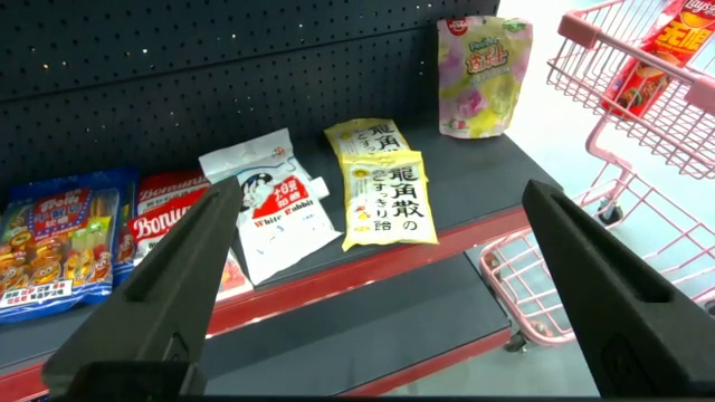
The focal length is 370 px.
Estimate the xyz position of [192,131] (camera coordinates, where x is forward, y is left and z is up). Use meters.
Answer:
(0.598, 0.270, 0.125)

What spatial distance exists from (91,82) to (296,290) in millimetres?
400

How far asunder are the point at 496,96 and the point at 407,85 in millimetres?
161

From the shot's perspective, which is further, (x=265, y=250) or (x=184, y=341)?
(x=265, y=250)

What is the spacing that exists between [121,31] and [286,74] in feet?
0.739

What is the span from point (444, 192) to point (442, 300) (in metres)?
0.394

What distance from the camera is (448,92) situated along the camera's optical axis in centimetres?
64.2

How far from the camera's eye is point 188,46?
0.510m

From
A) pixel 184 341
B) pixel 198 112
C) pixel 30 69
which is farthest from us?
pixel 198 112

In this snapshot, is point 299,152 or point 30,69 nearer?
point 30,69

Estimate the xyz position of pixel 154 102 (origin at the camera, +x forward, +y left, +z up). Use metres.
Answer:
(0.544, 0.304, 0.158)

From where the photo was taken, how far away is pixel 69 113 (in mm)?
513

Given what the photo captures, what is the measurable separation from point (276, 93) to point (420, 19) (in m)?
0.268

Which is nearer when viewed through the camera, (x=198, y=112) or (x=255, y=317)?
(x=255, y=317)

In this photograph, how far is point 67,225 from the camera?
1.637 feet

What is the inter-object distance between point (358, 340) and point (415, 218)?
1.378 ft

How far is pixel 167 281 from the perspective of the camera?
8.2cm

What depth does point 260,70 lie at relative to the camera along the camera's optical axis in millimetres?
569

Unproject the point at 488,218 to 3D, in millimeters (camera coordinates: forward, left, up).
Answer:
(558, -199, -16)

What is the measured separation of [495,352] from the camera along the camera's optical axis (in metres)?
0.921

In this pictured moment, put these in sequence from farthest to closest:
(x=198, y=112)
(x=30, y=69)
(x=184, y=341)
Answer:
(x=198, y=112) > (x=30, y=69) > (x=184, y=341)

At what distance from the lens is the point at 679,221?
4.285 ft

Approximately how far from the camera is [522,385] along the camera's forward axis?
34.45 inches
